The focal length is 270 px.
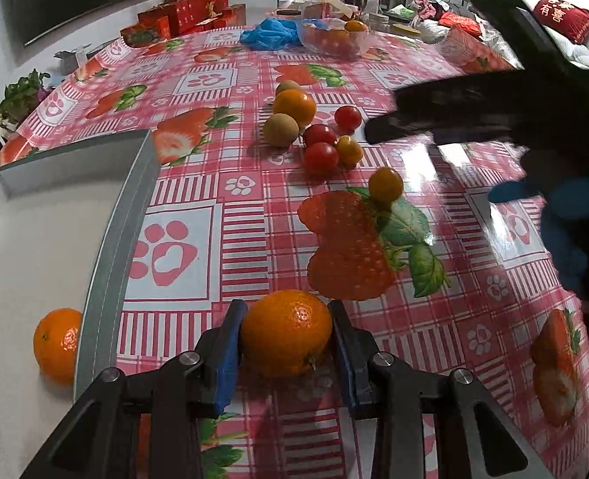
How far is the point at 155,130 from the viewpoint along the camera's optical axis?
21.9 centimetres

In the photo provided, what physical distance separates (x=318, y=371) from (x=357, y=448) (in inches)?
1.70

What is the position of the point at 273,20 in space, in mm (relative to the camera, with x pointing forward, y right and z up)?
(366, -33, 392)

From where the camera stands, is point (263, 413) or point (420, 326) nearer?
point (263, 413)

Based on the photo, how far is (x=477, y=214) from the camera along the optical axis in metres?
0.17

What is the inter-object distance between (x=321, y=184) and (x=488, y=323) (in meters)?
0.14

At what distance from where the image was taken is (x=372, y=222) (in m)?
0.16

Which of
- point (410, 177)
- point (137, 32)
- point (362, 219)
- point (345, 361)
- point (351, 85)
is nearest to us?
point (345, 361)

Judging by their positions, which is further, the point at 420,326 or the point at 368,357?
the point at 420,326

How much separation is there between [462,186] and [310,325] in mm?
177

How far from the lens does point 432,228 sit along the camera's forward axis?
0.16 meters

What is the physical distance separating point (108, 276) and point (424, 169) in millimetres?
228

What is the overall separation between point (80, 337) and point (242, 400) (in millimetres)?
76

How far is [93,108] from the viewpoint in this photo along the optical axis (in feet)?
0.85

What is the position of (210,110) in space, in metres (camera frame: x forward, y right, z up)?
(0.236, -0.082, 0.127)

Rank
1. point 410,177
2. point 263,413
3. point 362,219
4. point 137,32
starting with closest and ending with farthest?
point 263,413, point 362,219, point 410,177, point 137,32

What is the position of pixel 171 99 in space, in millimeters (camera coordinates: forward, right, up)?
(253, -138, 159)

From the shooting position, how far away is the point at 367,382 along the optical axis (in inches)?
2.85

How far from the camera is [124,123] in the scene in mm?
231

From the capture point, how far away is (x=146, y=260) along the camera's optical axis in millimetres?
142

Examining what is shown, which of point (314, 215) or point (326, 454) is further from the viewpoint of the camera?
point (314, 215)

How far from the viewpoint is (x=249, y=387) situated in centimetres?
10.8

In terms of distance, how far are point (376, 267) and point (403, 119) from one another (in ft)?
0.26
